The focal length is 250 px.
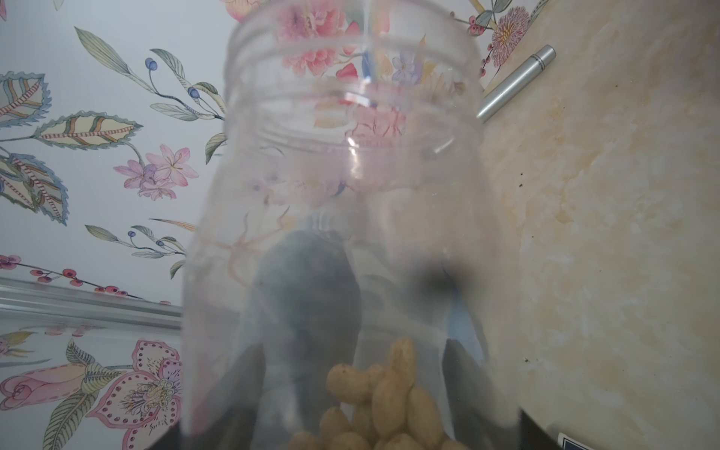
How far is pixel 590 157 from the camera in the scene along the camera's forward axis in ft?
1.090

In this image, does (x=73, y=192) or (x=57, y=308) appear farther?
(x=57, y=308)

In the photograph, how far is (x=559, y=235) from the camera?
1.074 ft

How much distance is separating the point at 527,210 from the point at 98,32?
1.880ft

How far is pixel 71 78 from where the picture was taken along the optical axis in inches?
11.36

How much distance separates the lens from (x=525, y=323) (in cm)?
32.1

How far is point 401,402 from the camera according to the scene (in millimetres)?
72

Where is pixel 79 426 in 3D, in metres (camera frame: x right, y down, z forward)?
(-0.356, 0.250, 0.323)

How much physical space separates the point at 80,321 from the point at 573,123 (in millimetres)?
795

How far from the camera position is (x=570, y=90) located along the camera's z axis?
37.9 cm

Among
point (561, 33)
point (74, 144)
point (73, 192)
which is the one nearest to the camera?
point (74, 144)

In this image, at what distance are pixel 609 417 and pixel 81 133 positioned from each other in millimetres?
658

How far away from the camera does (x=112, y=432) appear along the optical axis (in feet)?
1.106

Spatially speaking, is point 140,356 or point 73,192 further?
point 140,356

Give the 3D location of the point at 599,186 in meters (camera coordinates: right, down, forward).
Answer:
(0.303, -0.037, 0.314)

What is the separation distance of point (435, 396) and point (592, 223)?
0.917 ft

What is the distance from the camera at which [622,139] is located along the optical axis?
31.3 centimetres

